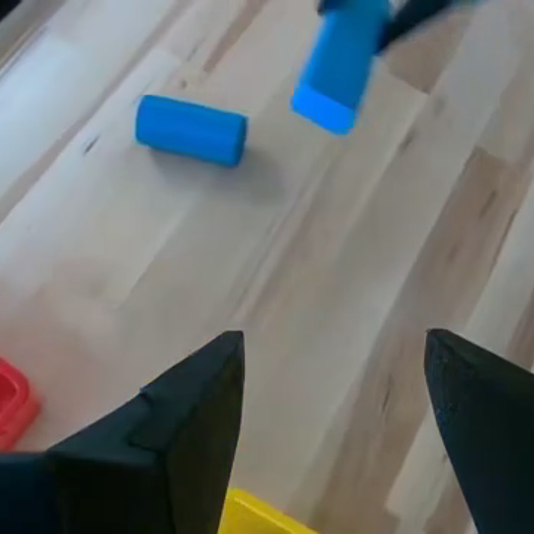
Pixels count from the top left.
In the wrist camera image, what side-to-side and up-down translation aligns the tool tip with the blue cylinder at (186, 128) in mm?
Go 76 mm left and 38 mm up.
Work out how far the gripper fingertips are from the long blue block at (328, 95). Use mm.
The gap is 117 mm.
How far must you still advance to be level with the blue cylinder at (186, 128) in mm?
Approximately 196 mm.
